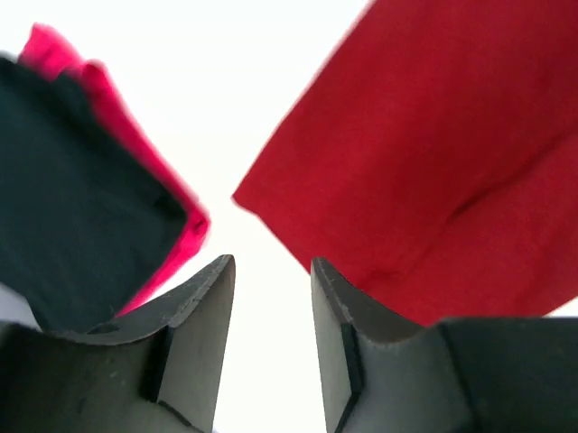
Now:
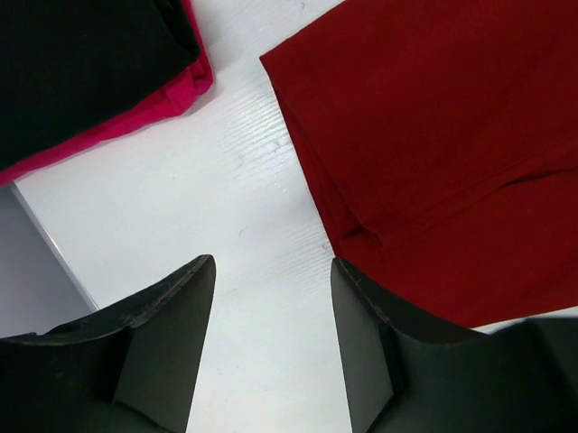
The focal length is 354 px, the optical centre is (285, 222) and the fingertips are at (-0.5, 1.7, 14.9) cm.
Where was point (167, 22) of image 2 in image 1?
[158, 209]
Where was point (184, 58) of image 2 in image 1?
[178, 225]
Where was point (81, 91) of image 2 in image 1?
[128, 269]
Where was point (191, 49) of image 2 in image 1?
[182, 215]
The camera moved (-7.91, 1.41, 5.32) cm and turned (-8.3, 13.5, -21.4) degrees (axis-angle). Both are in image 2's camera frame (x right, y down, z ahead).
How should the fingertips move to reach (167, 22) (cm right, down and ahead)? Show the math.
Match in image 1: (158, 209)
Lens distortion: small
With the camera's turn undone = (158, 209) rotated by (8.3, -13.5, 21.4) degrees = (76, 83)
Shift in x = 76 − 167 = -91 px
Pixels from centre = 76 − 285 = -209 px
Depth = (focal length × move right − pixels from centre × move ahead) / shift = (354 × (-7.91) − (-209) × 5.32) / (-91) = (-2800.14 − (-1111.88)) / (-91) = -1688.26 / (-91) = 18.6 cm
Right of the camera ≈ -6.3 cm
Down from the camera ≈ -10.7 cm
Offset = (right, down, depth) − fingertips = (-6.3, -10.7, 18.6) − (-0.5, 1.7, 14.9) = (-5.8, -12.4, 3.7) cm
Would the fingertips close on that exact spot? no
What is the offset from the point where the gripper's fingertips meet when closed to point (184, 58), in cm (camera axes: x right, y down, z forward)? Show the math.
Match in image 1: (178, 225)
Lens distortion: small
With the camera's turn undone = (178, 225) rotated by (8.3, -13.5, 21.4) degrees = (94, 111)
Shift in x = 94 − 184 = -90 px
Pixels from centre = 94 − 285 = -191 px
Depth = (focal length × move right − pixels from centre × move ahead) / shift = (354 × (-7.91) − (-191) × 5.32) / (-90) = (-2800.14 − (-1016.12)) / (-90) = -1784.02 / (-90) = 19.8 cm
Right of the camera = (x − centre x) × depth / focal length = (184 − 285) × 19.8 / 354 = -5.6 cm
Down from the camera = (y − centre y) × depth / focal length = (58 − 222) × 19.8 / 354 = -9.2 cm
Offset = (right, down, depth) − fingertips = (-5.6, -9.2, 19.8) − (-0.5, 1.7, 14.9) = (-5.1, -10.9, 4.9) cm
Would the fingertips close on that exact spot? no
